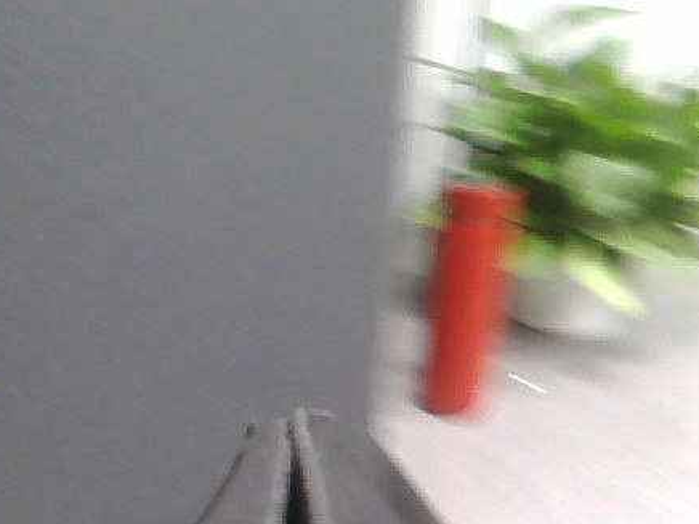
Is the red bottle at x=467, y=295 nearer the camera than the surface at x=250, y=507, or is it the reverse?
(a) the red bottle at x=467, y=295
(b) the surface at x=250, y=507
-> (b)
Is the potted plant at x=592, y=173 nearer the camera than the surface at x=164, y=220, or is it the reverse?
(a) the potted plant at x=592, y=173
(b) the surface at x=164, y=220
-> (b)
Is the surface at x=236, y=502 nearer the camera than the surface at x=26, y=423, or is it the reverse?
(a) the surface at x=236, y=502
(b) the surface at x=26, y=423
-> (a)
